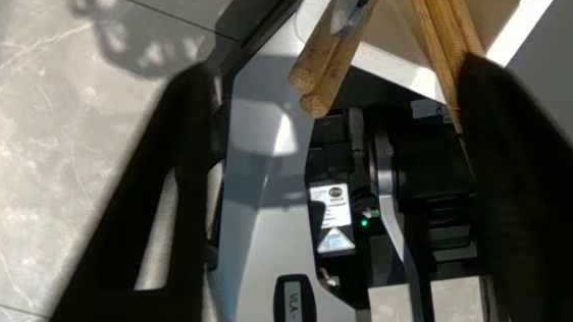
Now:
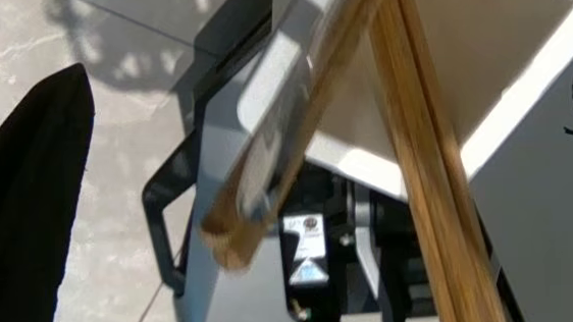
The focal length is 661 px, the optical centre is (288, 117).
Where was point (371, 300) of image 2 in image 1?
[397, 267]
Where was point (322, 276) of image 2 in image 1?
[349, 245]
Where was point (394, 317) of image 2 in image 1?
[420, 280]
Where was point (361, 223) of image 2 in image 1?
[384, 190]
